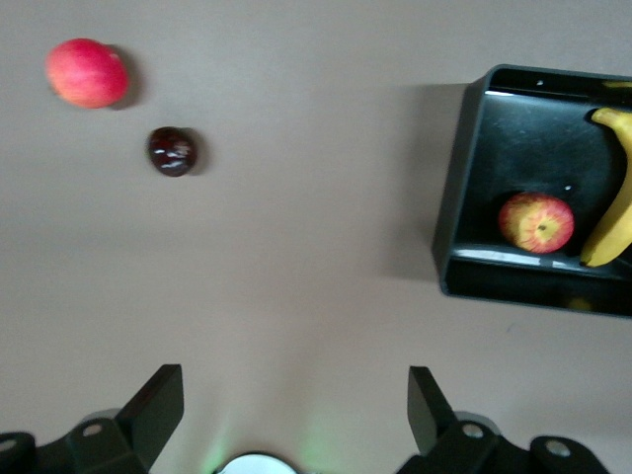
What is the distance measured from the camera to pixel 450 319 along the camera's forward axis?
1.809 feet

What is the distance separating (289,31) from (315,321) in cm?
38.7

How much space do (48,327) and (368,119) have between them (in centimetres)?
59.4

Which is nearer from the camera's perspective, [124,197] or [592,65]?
[592,65]

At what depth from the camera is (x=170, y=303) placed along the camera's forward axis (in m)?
0.58

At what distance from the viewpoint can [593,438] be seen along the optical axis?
595mm

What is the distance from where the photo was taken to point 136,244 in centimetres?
55.3

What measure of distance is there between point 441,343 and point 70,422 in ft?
2.16

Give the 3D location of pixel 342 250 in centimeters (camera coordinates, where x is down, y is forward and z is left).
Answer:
(1.2, 53.0, -3.2)

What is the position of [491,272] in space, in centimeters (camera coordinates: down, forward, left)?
(4.0, 49.8, -22.5)

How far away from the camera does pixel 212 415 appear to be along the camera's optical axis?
0.65 m

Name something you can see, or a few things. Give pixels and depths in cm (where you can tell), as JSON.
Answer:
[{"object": "apple", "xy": [537, 221], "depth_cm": 42.7}, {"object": "box", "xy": [465, 197]}, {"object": "banana", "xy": [620, 219]}, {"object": "red fruit", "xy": [86, 72], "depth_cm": 41.9}, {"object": "dark fruit", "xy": [172, 152], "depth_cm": 45.4}]

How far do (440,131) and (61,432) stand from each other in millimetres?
812

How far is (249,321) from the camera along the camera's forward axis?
0.58 metres

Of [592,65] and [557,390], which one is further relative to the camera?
[557,390]

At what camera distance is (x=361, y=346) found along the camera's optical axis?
1.892 ft

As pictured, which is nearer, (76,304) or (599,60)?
(599,60)

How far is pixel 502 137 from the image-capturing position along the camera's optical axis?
18.35 inches
